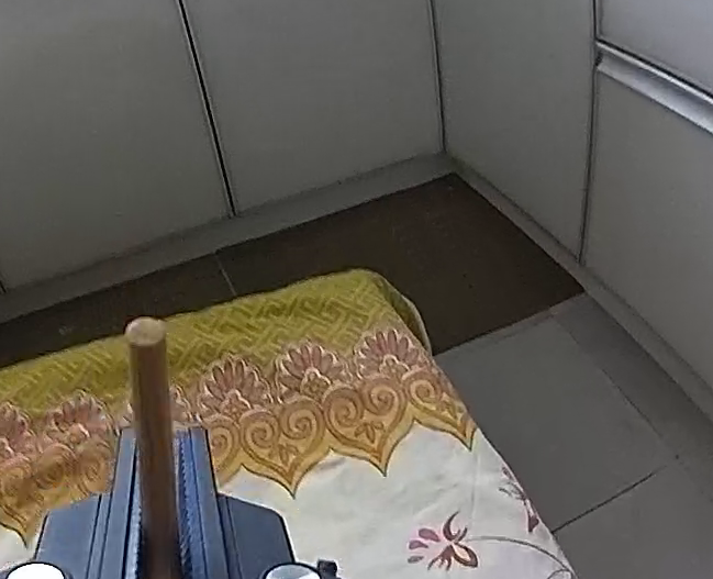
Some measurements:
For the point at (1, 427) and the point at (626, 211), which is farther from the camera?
The point at (626, 211).
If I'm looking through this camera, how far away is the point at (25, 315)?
105.7cm.
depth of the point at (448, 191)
125.8cm.
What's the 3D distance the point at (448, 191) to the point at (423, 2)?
36.0cm.
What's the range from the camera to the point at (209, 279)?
111.5cm.
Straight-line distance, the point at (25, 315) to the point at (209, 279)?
32.6cm.
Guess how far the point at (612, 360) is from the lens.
91.3cm.
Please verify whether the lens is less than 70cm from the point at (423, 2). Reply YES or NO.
NO.
